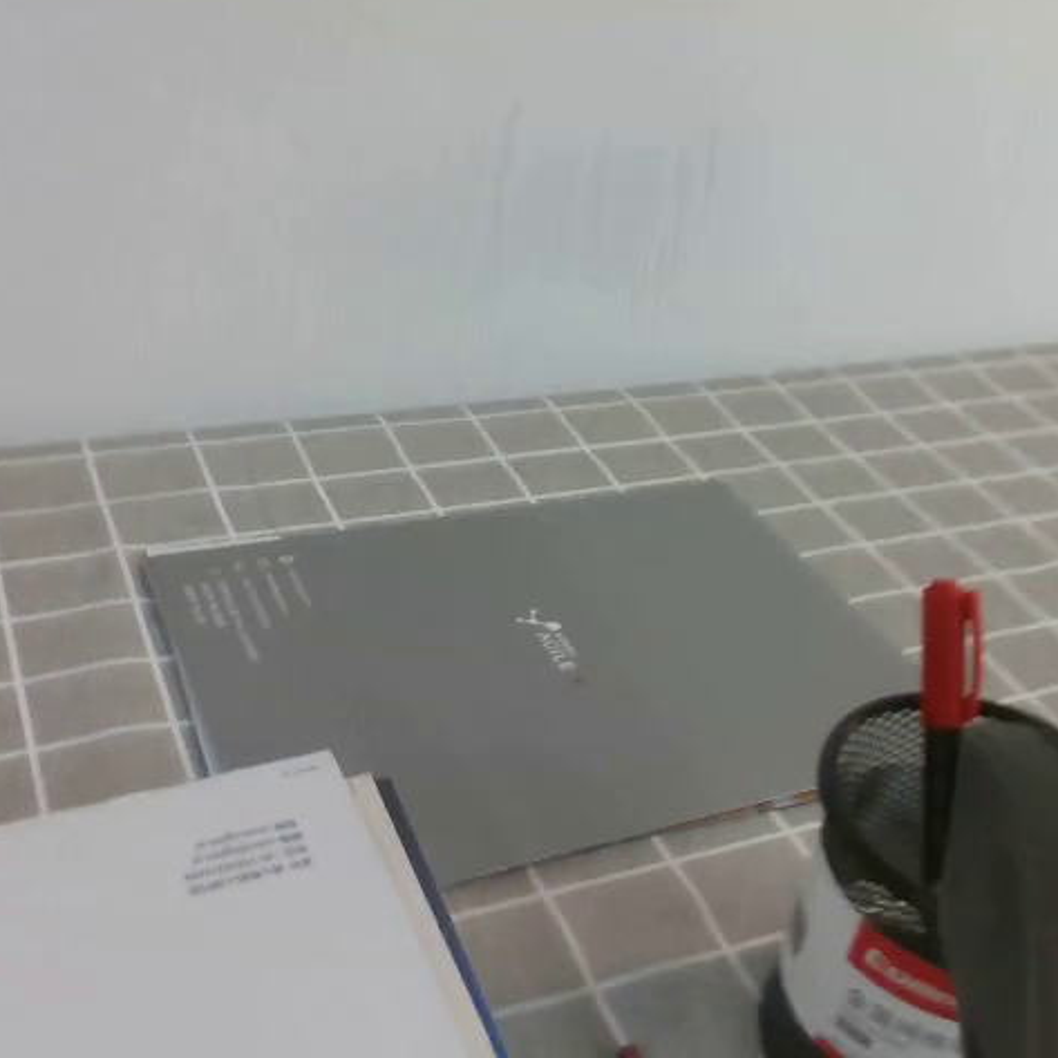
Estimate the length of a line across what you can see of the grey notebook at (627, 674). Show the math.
Real span ≈ 29.2 cm
Endpoints: (199, 732), (886, 640)
Apparent span = √((886 - 199)² + (732 - 640)²) = 693 px
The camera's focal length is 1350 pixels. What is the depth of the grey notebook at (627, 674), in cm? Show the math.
Depth = focal length × real span / apparent span = 1350 × 29.2 / 693 = 56.9 cm
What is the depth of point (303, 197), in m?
0.620
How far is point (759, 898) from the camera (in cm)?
46.1
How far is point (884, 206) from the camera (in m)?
0.766
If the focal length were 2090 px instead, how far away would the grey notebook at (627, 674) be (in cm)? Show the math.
Depth = focal length × real span / apparent span = 2090 × 29.2 / 693 = 88.1 cm
